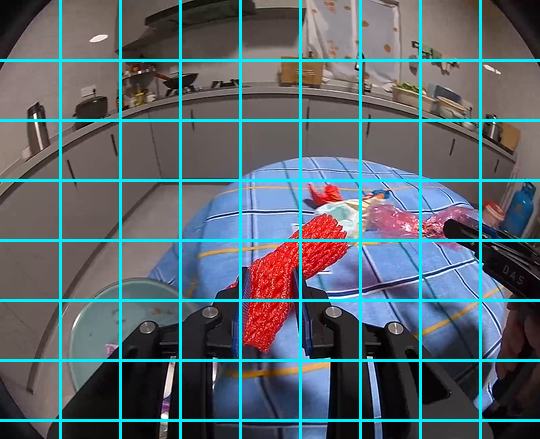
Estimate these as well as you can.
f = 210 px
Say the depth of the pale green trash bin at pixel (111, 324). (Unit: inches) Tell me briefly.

Maybe 9.0 inches.

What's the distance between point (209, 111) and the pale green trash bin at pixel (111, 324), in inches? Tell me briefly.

Around 56.2 inches.

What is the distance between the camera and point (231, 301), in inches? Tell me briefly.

Looks like 3.4 inches.

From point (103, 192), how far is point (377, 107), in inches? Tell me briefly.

~74.1 inches

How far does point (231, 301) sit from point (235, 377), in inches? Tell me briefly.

They're about 4.7 inches apart.

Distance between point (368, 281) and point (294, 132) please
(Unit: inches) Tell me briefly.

51.0 inches

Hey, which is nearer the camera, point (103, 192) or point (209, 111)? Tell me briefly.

Point (103, 192) is the nearer one.

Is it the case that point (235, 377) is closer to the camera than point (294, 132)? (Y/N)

Y

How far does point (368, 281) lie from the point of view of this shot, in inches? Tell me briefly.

It's 9.2 inches away.

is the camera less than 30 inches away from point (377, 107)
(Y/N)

N

